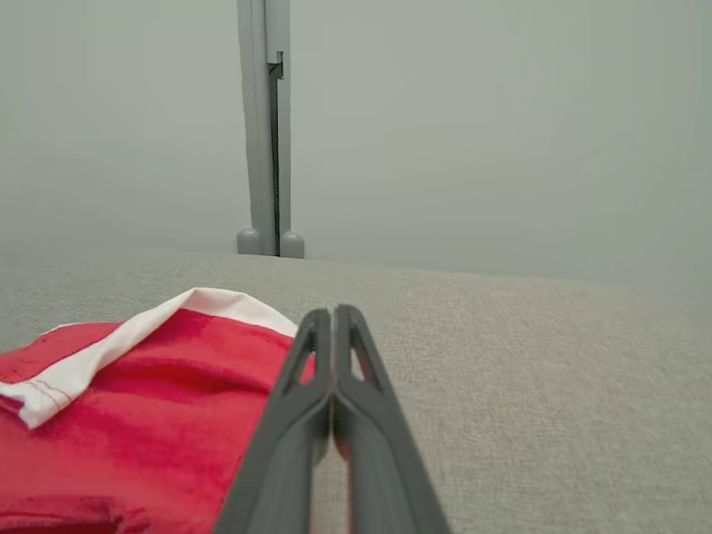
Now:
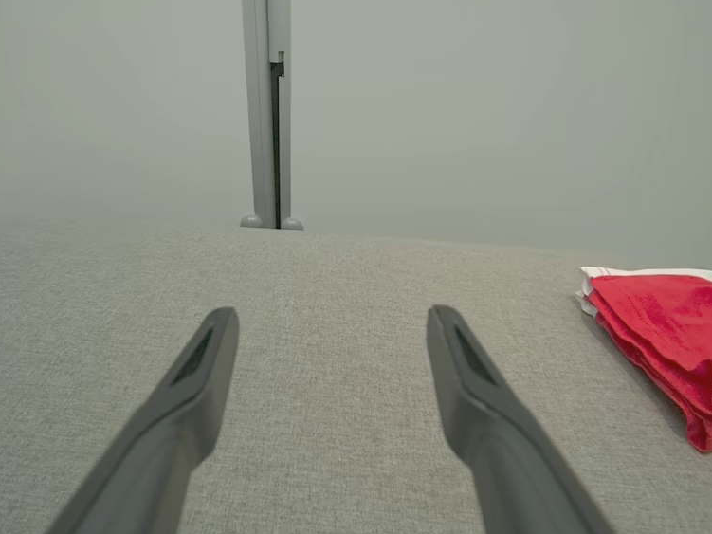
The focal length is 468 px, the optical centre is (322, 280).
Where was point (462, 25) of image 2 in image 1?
[480, 23]
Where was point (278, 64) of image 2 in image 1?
[276, 66]
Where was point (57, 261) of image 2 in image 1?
[6, 305]
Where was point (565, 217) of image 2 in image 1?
[591, 234]
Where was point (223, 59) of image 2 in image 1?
[216, 60]
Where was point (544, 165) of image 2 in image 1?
[569, 178]
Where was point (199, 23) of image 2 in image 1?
[190, 21]
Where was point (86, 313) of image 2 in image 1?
hidden
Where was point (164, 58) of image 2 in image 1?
[152, 59]
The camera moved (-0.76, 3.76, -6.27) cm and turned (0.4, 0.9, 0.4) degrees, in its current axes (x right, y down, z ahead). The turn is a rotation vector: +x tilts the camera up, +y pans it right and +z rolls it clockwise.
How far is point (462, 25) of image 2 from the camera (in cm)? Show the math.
In image 1: (480, 23)
Lens distortion: small
With the camera's turn undone = (480, 23) rotated by (-0.4, -0.9, -0.4) degrees = (470, 27)
Parallax in x = 470 - 462 = 8 px, too small to triangulate
Depth ≈ 65.5 cm
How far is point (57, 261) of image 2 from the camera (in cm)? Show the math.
In image 1: (6, 305)
Lens distortion: small
With the camera's turn undone = (6, 305) rotated by (-0.4, -0.9, -0.4) degrees = (-5, 311)
Parallax in x = -5 - 57 = -62 px
Pixels from centre = -5 - 322 = -327 px
Depth = (focal length * move right - pixels from centre * move ahead) / parallax = (468 * (-0.76) - (-327) * (-6.27)) / (-62) = (-355.68 - 2050.29) / (-62) = -2405.97 / (-62) = 38.8 cm
